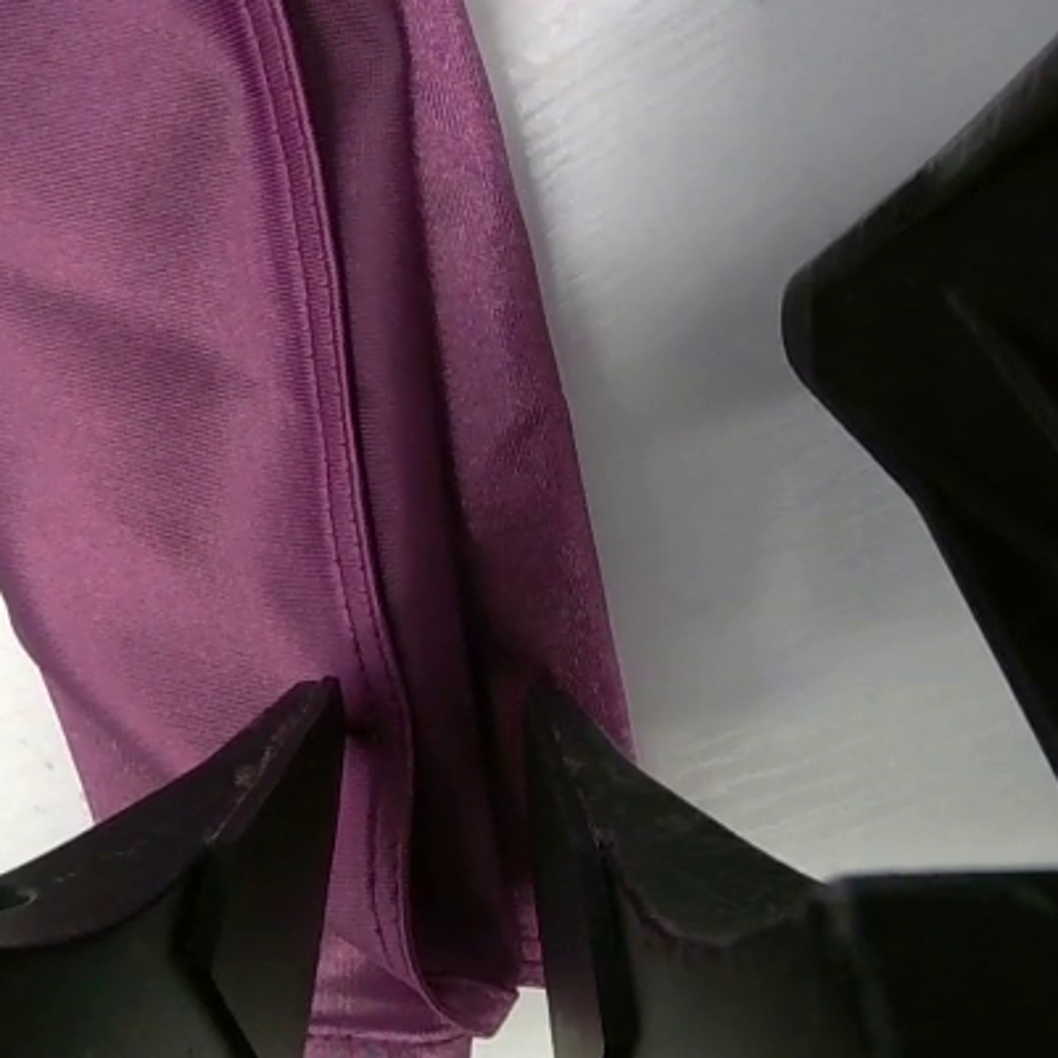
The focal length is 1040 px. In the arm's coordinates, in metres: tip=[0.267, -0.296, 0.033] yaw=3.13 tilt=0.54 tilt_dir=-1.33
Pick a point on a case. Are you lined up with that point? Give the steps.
Case: pixel (149, 339)
Where the gripper would land: (433, 694)
Error right in the picture ≈ -0.040 m
Error up in the picture ≈ 0.051 m
Picture right, in the arm's axes = (cos(yaw), sin(yaw)) = (cos(3.13), sin(3.13)) = (-1.000, 0.012)
Picture up, in the arm's axes = (-sin(yaw), cos(yaw)) = (-0.012, -1.000)
Move = error right × picture right + error up × picture up = -0.040 × (-1.000, 0.012) + 0.051 × (-0.012, -1.000) = (0.039, -0.051) m
New position = tip + move = (0.267, -0.296) + (0.039, -0.051) = (0.306, -0.347) m
Distance to move = √(0.039² + (-0.051)²) = 0.064 m
Lined up (within 0.02 m)? 0.064 ≥ 0.02, so no
